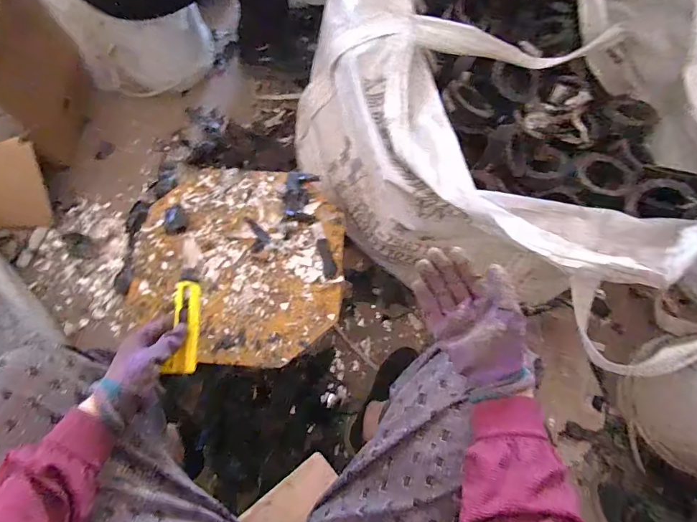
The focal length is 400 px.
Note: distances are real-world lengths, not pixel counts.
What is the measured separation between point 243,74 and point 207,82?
0.382 feet

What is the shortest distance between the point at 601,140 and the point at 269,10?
0.943m

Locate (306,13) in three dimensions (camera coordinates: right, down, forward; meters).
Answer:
(-0.131, -0.746, 1.207)

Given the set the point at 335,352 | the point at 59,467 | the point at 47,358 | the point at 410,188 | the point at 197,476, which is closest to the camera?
the point at 59,467

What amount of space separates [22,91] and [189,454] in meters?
0.961

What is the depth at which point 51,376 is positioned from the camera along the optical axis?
1.511 ft

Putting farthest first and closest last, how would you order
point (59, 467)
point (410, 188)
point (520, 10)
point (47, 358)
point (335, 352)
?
point (520, 10)
point (335, 352)
point (410, 188)
point (47, 358)
point (59, 467)

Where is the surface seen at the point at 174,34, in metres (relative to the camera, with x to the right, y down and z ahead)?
(-0.476, -0.617, 1.069)

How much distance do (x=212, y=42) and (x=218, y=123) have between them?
0.274m

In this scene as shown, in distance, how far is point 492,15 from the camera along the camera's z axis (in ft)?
3.567

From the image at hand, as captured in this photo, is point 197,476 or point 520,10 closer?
point 197,476

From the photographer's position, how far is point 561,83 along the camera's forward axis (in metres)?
1.069

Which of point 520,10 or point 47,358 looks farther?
point 520,10

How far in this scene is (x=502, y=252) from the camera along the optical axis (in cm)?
83.1

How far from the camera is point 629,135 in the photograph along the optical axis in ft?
3.258

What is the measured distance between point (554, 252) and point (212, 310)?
1.813 feet

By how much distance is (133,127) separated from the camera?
109.5cm

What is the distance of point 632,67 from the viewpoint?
1.015 metres

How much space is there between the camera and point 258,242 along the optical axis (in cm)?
71.8

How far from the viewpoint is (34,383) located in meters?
0.447

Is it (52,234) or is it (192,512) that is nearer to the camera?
(192,512)

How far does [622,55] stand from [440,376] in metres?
0.984

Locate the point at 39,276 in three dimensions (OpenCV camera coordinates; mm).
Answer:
(-780, 39, 973)
